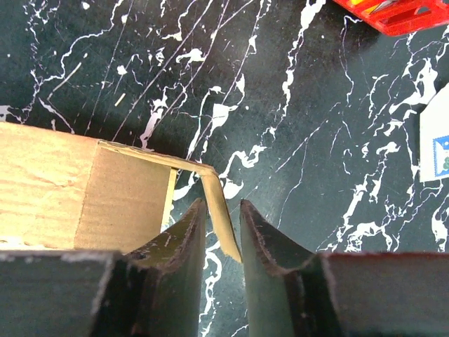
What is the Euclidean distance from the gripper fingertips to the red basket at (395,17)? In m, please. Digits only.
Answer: 0.186
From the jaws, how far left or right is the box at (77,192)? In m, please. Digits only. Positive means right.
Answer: -0.063
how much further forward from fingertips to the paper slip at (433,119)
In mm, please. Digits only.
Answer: 113
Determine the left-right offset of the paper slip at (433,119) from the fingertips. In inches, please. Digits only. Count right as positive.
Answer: 7.5
